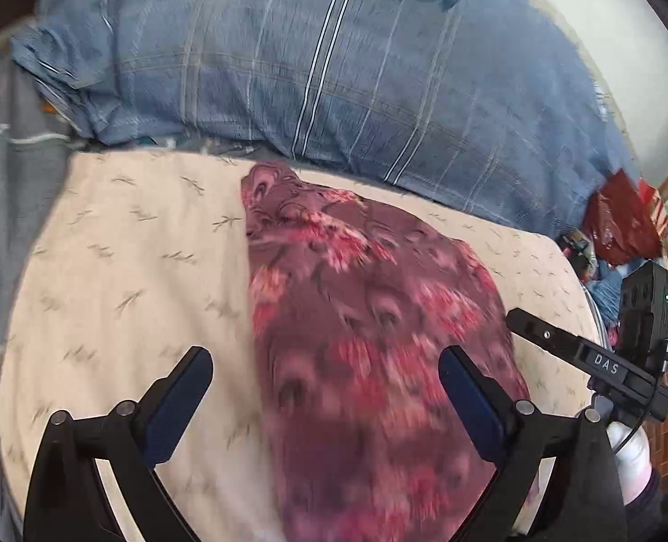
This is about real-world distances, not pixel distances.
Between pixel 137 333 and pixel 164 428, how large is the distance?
0.336 ft

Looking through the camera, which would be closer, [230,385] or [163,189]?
[230,385]

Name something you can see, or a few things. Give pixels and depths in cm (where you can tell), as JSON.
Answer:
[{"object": "large blue plaid pillow", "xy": [339, 76], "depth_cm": 27.1}, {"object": "cream pillow", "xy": [126, 280], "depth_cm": 15.1}, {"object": "red bag", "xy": [620, 216]}]

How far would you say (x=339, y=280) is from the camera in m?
0.165

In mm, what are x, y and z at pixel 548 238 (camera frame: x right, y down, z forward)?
(463, -70, 469)

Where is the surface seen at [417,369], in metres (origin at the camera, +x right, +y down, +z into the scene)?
(0.049, 0.058, 0.152)

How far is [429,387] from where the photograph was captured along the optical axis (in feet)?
0.490

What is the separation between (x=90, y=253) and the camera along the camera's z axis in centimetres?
15.0

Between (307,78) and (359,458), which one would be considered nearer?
(359,458)

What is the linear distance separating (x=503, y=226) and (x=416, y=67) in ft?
0.993

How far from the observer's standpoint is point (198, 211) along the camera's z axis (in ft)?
0.664

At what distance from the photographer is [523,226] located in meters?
0.449

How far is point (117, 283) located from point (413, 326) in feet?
0.657

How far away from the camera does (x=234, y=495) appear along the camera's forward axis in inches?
4.28

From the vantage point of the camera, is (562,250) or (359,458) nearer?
(359,458)

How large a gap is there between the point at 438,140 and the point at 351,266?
0.874 ft

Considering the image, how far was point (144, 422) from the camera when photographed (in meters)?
0.056

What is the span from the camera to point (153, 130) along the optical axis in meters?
0.271
